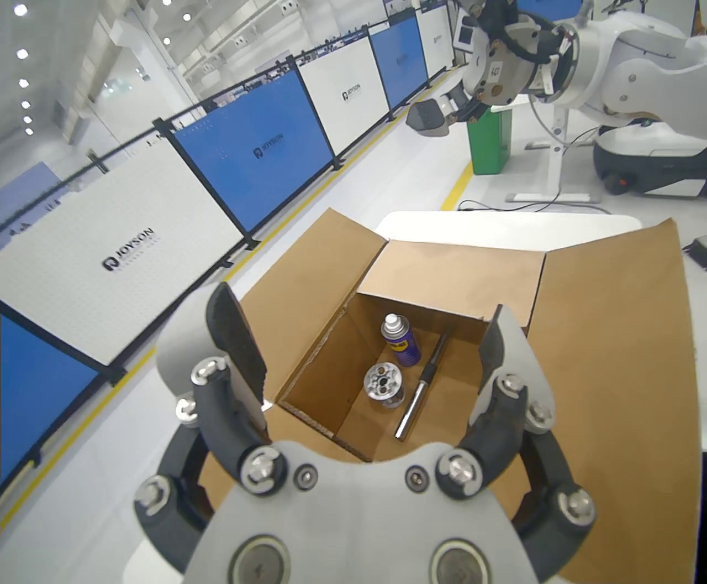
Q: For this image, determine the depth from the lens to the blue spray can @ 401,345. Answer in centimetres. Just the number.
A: 40
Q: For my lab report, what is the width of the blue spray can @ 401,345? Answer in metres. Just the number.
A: 0.04
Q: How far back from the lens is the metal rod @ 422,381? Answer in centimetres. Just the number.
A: 41
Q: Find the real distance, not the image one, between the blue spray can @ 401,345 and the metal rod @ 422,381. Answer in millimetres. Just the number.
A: 67
